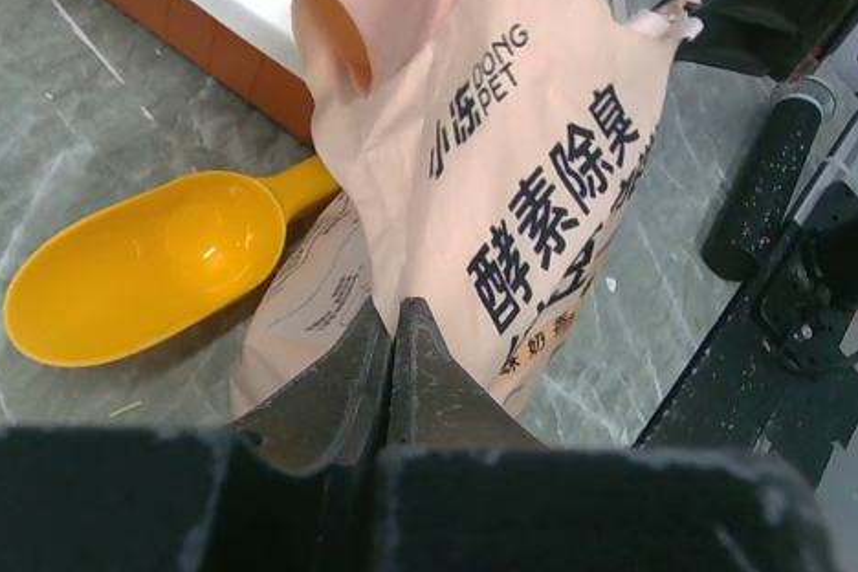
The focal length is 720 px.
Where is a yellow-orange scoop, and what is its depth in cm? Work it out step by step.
Location: (136, 272)
Opposite edges: (140, 195), (201, 318)
Size in pixels = sqrt((201 - 140)^2 + (318 - 195)^2) = 137 px
Physical size: about 5.6 cm
Distance = focal length * physical size / size in pixels = 720 * 5.6 / 137 = 29.4 cm
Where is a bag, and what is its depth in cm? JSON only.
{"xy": [488, 103], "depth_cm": 18.3}
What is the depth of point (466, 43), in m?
0.173
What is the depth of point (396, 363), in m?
0.104
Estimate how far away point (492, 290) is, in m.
0.174
